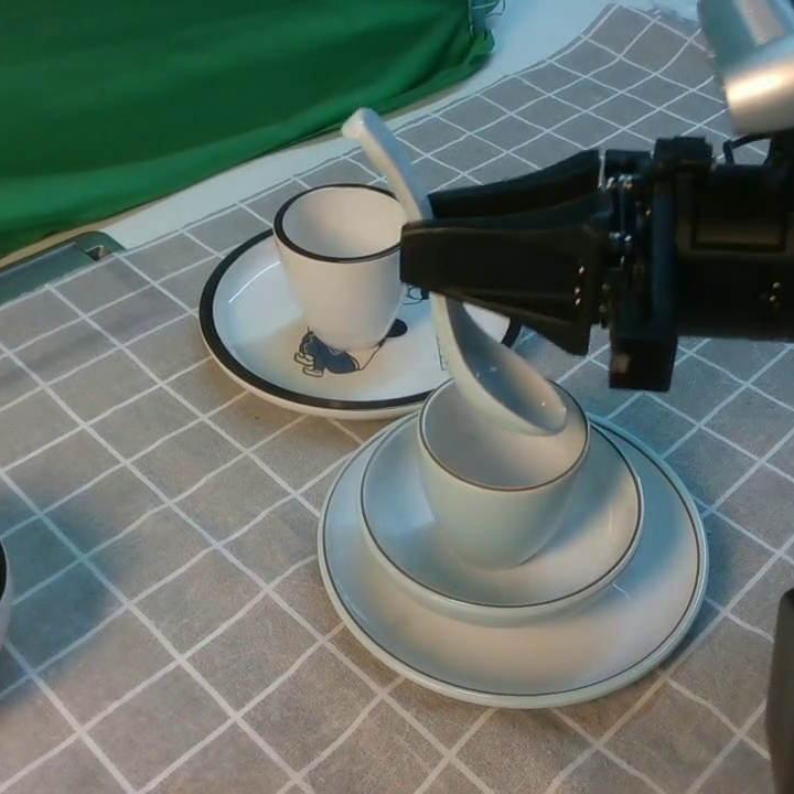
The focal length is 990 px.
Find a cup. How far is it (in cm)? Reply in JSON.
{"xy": [341, 222], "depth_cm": 55.7}
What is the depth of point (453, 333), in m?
0.383
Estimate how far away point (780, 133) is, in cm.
30.0
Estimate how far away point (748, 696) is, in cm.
43.2
